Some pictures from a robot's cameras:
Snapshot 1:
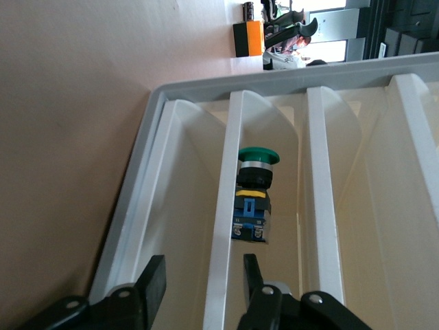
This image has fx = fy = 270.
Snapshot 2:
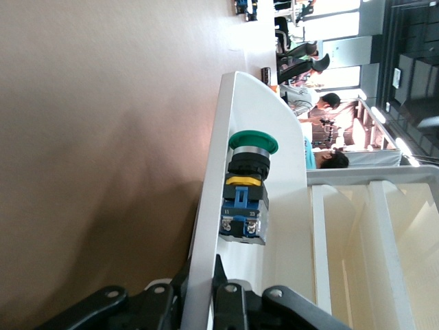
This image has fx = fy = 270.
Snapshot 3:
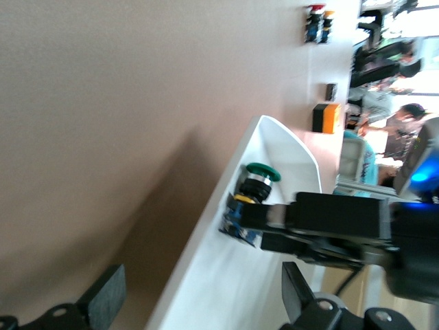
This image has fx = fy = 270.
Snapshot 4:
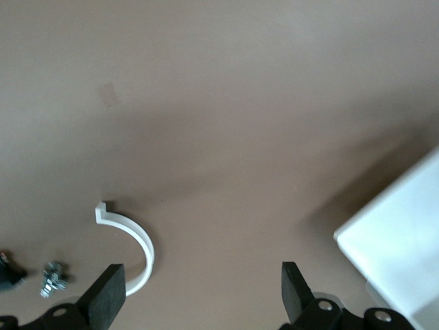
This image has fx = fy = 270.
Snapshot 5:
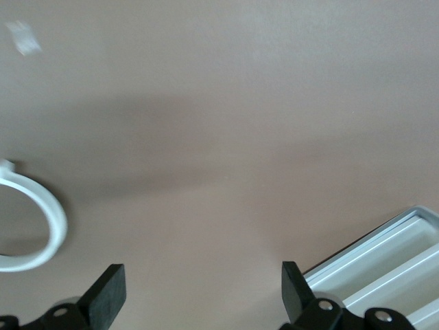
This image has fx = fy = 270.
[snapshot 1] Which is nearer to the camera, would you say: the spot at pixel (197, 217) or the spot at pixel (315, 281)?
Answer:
the spot at pixel (315, 281)
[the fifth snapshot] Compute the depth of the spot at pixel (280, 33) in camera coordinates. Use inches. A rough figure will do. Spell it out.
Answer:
fourteen inches
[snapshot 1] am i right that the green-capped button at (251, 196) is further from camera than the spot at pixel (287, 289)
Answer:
nope
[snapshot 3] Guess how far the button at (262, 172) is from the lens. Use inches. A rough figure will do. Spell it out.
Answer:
eleven inches
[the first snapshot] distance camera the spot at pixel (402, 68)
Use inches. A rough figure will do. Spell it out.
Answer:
eight inches
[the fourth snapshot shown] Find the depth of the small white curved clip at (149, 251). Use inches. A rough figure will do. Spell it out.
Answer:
seventeen inches
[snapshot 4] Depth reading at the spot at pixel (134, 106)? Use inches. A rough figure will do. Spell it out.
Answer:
fifteen inches
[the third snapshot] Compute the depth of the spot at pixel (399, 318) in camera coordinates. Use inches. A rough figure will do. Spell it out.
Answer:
four inches
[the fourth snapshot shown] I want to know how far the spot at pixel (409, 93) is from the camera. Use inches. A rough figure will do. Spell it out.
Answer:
sixteen inches
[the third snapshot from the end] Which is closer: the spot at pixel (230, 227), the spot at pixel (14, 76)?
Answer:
the spot at pixel (14, 76)
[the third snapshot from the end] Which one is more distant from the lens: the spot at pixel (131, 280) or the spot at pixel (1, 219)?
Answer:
the spot at pixel (131, 280)
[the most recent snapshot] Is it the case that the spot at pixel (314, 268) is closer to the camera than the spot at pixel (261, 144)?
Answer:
nope
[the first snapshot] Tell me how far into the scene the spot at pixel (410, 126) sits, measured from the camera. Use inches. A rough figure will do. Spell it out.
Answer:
seven inches
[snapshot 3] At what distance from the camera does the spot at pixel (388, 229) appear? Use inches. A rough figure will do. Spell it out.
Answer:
eight inches
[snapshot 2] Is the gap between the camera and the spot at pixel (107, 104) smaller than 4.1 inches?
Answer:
nope
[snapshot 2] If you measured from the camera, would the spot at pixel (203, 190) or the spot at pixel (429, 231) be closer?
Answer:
the spot at pixel (203, 190)
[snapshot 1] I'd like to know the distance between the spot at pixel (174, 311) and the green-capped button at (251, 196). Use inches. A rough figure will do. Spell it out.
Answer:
five inches
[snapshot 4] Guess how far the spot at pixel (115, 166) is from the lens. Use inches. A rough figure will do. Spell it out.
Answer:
sixteen inches
